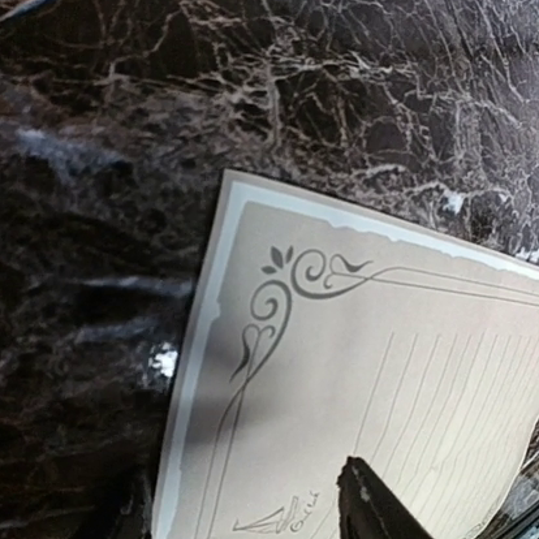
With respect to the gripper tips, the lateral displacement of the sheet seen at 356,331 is 0.03 meters to the right.
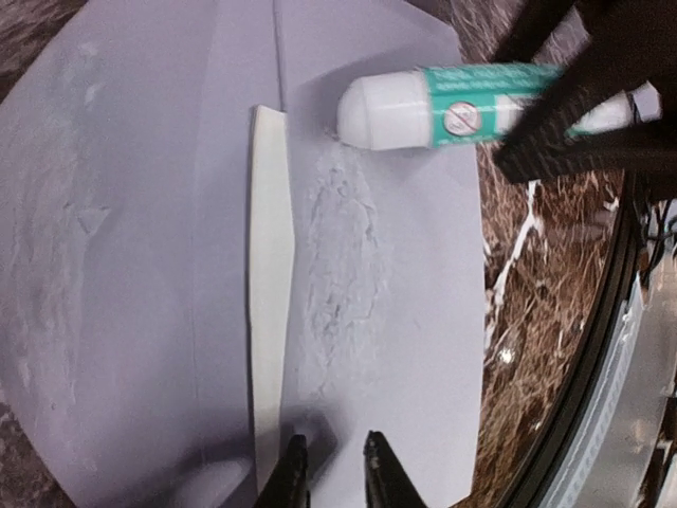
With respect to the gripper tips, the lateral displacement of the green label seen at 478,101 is 0.04 meters to the right.
